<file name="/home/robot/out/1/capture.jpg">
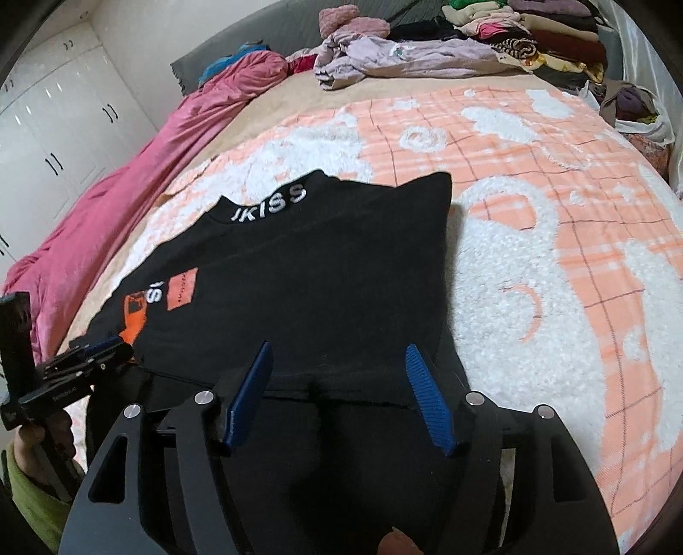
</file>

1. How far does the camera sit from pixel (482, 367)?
About 129 millimeters
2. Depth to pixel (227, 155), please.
About 518 millimeters
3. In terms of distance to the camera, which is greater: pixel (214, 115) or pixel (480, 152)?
Pixel (214, 115)
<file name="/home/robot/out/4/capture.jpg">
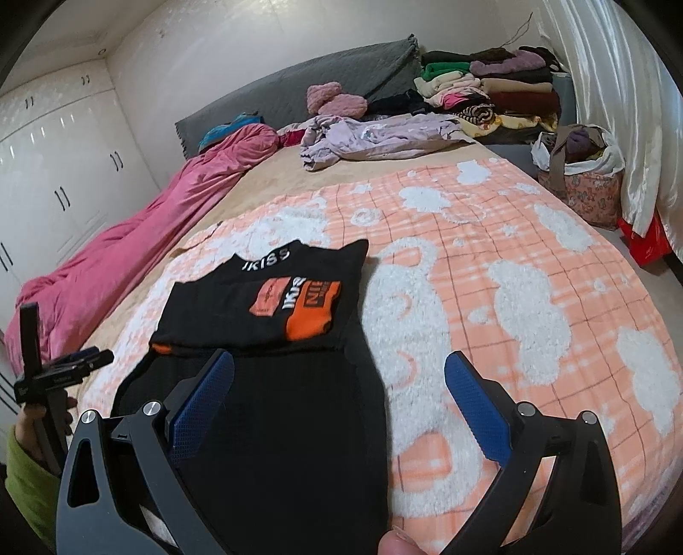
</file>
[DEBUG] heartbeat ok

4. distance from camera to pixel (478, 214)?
About 402 millimeters
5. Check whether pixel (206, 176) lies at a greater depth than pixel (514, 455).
Yes
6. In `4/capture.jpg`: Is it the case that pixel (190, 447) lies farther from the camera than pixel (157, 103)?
No
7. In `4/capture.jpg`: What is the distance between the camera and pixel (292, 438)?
About 209 millimeters
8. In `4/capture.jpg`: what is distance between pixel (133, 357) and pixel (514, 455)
About 569 millimeters
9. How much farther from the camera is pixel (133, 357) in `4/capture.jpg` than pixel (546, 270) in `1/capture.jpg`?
238 millimeters
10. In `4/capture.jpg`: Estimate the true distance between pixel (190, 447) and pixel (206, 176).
About 1272 millimeters
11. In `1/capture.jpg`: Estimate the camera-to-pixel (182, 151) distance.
About 671 millimeters
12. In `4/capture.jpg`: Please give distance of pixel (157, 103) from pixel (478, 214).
About 3000 millimeters
